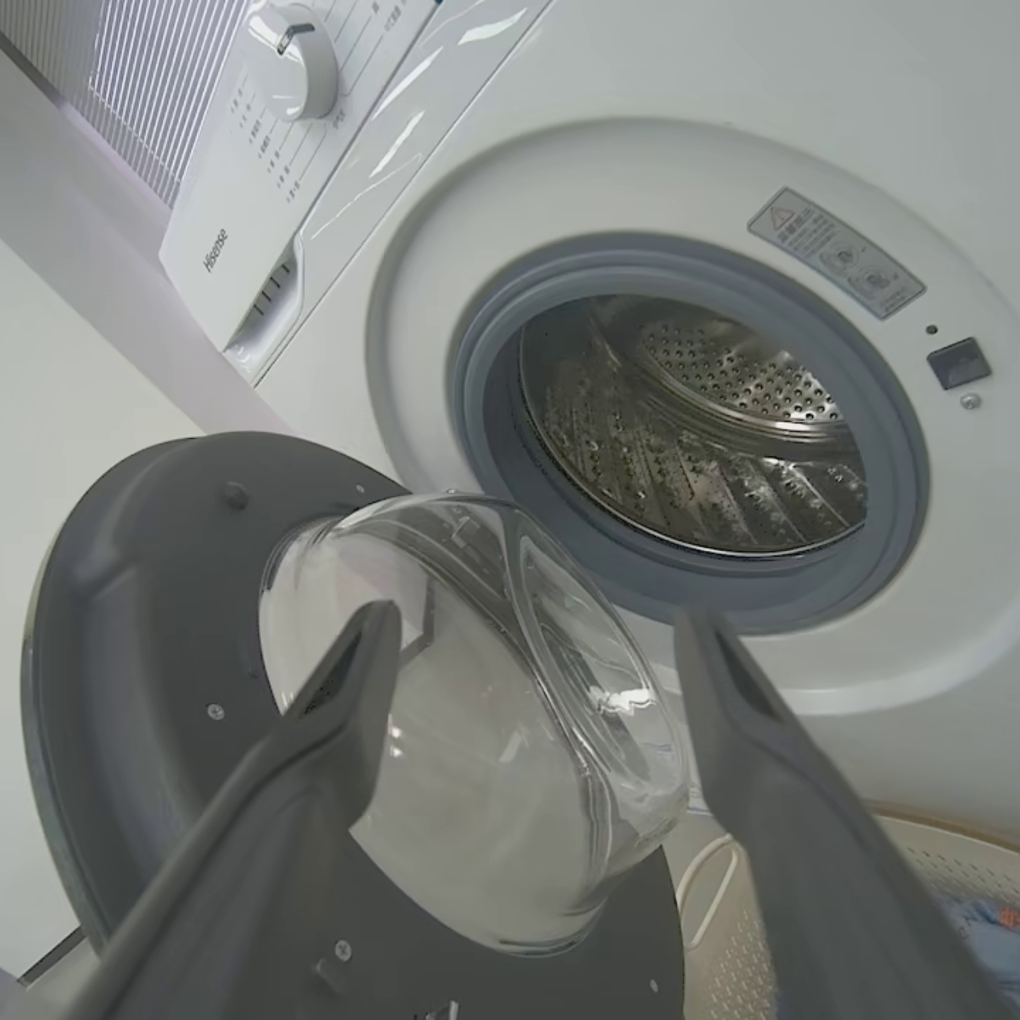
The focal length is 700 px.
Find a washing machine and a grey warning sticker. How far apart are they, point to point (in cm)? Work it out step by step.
Washing machine: pixel (718, 278), depth ≈ 35.2 cm
Grey warning sticker: pixel (794, 221), depth ≈ 32.0 cm
Gap in the image plane ≈ 3.1 cm
Depth gap = 35.2 − 32.0 = 3.2 cm
Distance = √(gap in the image plane² + depth gap²) = √(3.1² + 3.2²) = 4.5 cm
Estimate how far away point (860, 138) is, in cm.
26.9
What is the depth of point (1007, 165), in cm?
25.1
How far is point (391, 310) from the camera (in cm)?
48.4
